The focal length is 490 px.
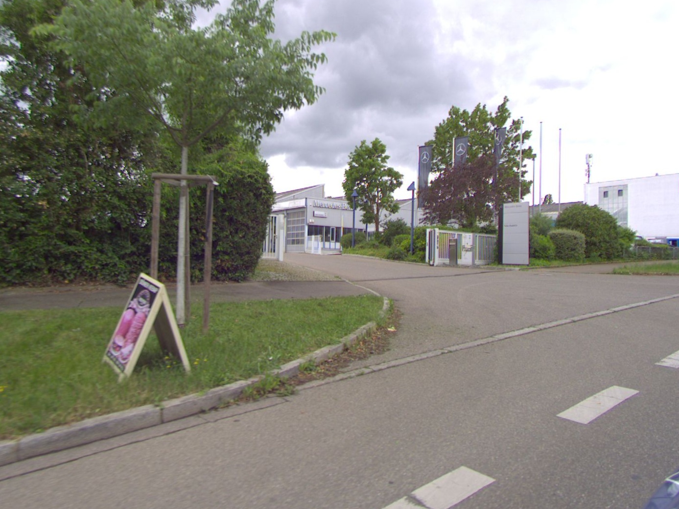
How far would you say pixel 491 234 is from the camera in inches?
1115

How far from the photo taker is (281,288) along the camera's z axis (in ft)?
38.7

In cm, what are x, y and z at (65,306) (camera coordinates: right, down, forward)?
(-446, 82, 755)

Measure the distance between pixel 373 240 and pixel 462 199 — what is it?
23.2 feet

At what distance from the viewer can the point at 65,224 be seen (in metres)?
9.82

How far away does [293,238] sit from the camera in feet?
193

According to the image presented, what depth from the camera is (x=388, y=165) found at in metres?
33.7

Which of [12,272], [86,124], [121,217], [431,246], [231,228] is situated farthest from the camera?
[431,246]

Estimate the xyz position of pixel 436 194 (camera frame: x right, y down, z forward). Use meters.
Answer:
(5.81, -3.54, 30.13)

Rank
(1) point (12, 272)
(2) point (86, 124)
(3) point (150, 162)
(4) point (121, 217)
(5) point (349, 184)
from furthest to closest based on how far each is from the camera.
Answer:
(5) point (349, 184) → (3) point (150, 162) → (4) point (121, 217) → (1) point (12, 272) → (2) point (86, 124)

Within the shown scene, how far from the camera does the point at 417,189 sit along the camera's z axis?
29.6 metres

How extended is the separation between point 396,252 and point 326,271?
11.0 meters

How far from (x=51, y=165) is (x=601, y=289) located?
1508cm

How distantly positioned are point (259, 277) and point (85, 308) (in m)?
7.00

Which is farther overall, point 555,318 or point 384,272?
point 384,272

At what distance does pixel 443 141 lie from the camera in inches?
1489

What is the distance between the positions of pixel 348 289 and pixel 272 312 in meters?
5.16

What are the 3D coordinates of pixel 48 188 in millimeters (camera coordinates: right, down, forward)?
(-5689, -1232, 8970)

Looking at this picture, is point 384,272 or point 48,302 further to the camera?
point 384,272

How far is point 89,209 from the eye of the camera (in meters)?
9.55

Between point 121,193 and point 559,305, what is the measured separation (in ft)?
31.9

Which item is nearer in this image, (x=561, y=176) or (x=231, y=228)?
(x=231, y=228)

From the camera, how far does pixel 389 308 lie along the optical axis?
927 centimetres
